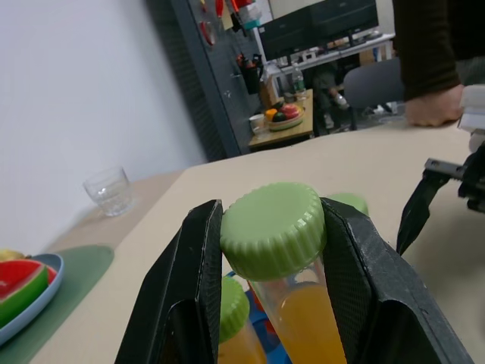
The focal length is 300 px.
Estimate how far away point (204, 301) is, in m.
0.062
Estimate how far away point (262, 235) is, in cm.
7.8
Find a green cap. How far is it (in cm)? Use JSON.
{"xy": [273, 236], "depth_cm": 7.6}
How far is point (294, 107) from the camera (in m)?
1.340
